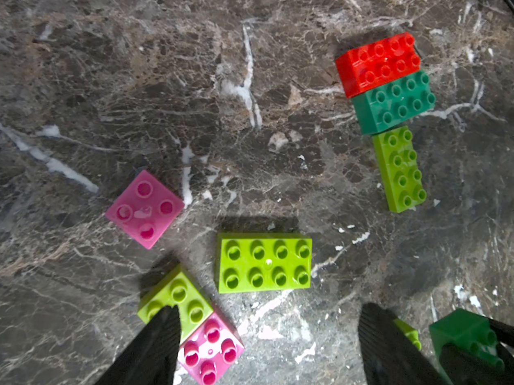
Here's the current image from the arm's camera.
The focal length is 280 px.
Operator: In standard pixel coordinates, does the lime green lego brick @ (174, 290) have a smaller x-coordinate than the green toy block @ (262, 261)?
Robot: yes
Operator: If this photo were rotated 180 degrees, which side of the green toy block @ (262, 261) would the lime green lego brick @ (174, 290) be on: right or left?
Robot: right
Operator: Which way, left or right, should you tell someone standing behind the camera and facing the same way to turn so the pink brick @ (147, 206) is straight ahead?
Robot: left
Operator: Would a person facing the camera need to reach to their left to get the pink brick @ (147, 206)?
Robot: no
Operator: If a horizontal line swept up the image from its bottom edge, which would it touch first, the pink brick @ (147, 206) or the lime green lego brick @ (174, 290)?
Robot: the lime green lego brick
